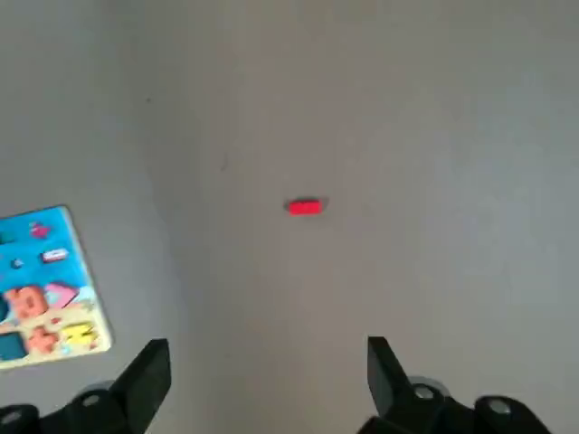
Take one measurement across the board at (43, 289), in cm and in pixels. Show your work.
Real size ~ 18.0 cm
Edges: (30, 213), (56, 359)
Apparent size = sqrt((56 - 30)**2 + (359 - 213)**2) = 148 px
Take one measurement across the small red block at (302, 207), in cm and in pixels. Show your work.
Real size ~ 3.6 cm
Edges: (287, 207), (323, 207)
Apparent size = 323 - 287 = 36 px
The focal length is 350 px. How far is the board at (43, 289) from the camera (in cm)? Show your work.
Depth = focal length * real size / apparent size = 350 * 18.0 / 148 = 42.6 cm
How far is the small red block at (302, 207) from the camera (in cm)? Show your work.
Depth = focal length * real size / apparent size = 350 * 3.6 / 36 = 35.0 cm
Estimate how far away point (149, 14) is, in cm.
33.6
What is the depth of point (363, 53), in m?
0.325
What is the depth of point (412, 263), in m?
0.360
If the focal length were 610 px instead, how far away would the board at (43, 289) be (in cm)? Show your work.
Depth = focal length * real size / apparent size = 610 * 18.0 / 148 = 74.2 cm
